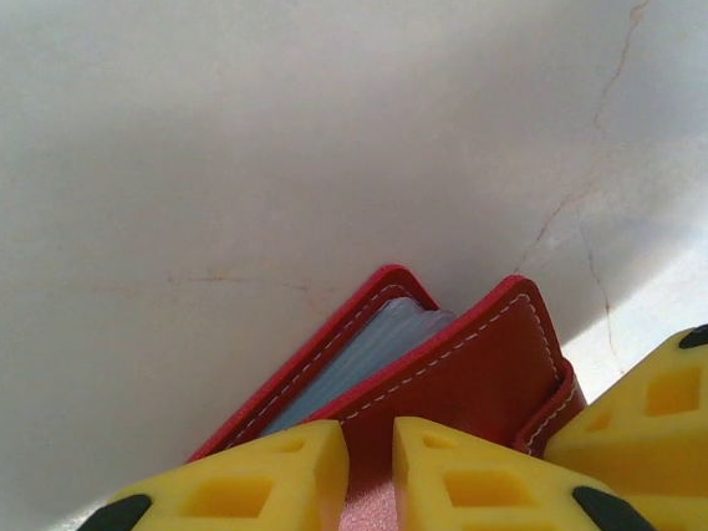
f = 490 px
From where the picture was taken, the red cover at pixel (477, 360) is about 98 mm away.
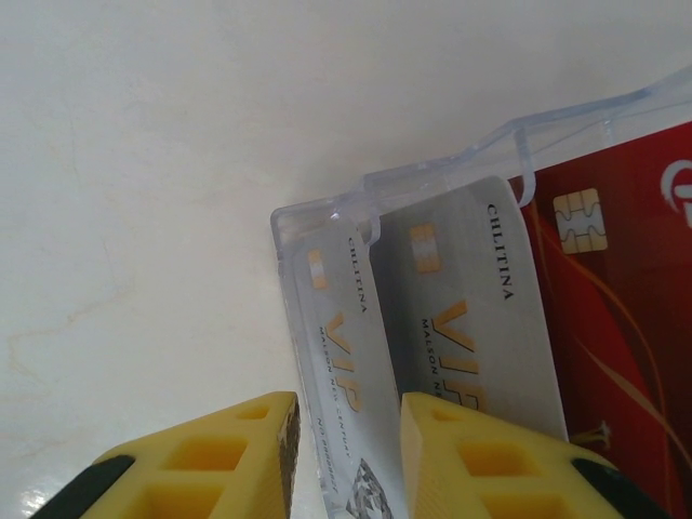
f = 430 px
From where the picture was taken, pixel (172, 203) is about 143 mm away.
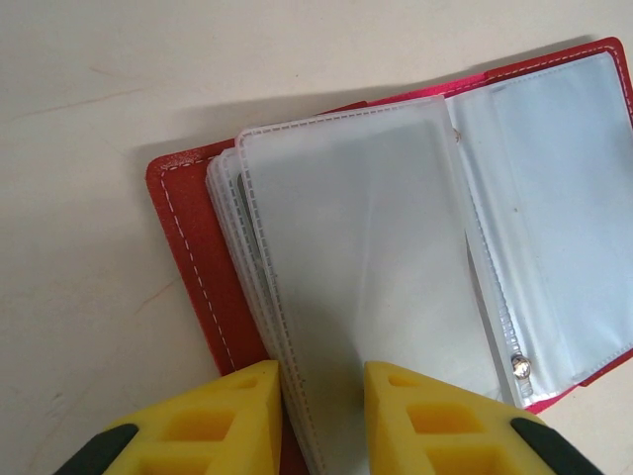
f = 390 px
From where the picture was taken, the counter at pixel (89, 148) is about 87 mm away.
